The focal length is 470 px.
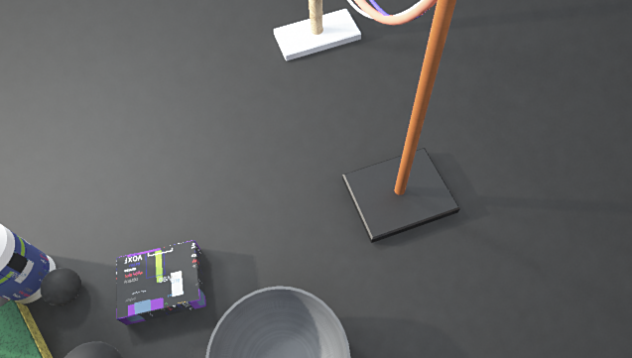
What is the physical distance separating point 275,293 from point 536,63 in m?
0.519

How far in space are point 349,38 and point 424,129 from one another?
0.198m

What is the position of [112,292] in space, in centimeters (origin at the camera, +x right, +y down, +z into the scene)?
(-24.3, 13.5, 55.6)

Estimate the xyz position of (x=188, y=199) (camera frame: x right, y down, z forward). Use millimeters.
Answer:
(-169, 27, 612)

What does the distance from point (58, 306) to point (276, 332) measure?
26.3cm

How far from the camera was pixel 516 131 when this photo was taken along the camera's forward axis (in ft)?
2.120

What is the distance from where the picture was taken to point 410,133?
0.474 meters

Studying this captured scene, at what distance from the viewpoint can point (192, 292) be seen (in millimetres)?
523

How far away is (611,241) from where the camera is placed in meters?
0.565

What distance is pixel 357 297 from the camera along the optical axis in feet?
1.783

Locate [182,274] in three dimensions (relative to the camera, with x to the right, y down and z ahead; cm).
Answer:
(-15.3, 10.8, 53.3)

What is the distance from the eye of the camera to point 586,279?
545 millimetres

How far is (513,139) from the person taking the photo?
640mm

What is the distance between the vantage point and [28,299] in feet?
1.791

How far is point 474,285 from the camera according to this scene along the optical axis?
54.6cm

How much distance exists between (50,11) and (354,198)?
2.155 feet
